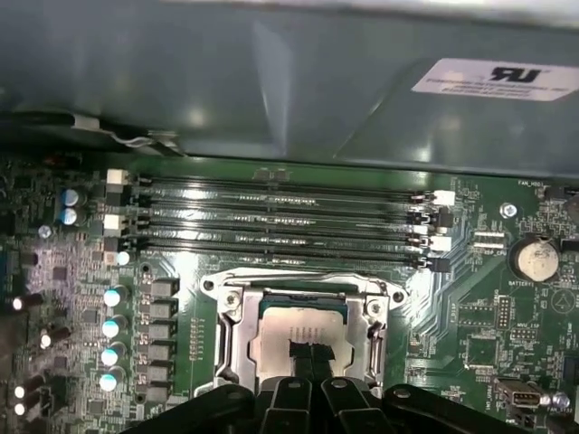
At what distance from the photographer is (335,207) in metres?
0.18

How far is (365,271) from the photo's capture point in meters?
0.18

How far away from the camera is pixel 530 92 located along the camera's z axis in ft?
0.24

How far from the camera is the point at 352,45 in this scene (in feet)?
0.20

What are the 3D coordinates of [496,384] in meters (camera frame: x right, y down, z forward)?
(0.108, 0.084, 0.184)

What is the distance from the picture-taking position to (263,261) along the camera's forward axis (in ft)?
0.59

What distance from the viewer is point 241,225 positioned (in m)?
0.18

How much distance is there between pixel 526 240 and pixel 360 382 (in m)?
0.12

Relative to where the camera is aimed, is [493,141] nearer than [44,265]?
Yes

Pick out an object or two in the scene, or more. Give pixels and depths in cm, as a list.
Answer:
- metal-framed socket (238, 348): 17.6 cm
- small shiny silver square cpu (303, 330): 17.4 cm

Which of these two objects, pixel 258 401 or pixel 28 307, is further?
pixel 28 307

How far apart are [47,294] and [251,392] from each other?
0.433 feet

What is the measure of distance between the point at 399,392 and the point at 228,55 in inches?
4.13

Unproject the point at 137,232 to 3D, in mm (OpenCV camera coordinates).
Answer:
(-73, 5, 172)

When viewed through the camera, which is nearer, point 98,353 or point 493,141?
point 493,141

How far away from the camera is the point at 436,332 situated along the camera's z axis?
0.599 ft

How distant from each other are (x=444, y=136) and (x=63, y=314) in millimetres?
192

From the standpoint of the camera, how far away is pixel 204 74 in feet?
0.27
